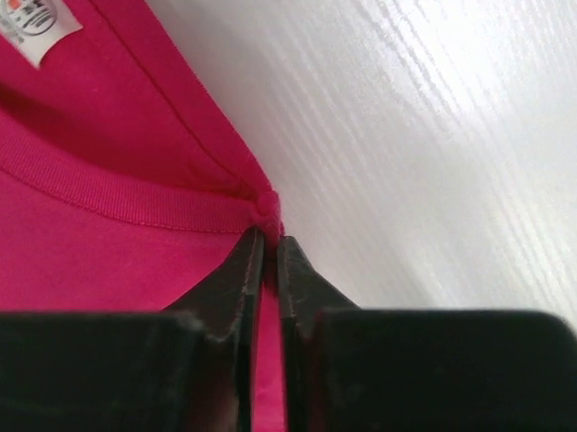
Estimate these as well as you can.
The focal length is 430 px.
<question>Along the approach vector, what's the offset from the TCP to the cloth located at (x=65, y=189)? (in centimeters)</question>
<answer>2.1 cm.</answer>
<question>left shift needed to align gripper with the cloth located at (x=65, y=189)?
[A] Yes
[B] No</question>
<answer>A</answer>
